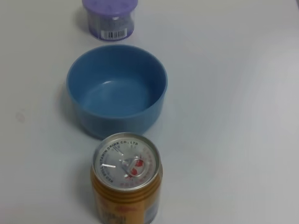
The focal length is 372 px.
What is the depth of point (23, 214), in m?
0.387
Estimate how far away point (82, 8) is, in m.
0.595
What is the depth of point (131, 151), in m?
0.330
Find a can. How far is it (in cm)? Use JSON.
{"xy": [127, 192], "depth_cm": 30.9}
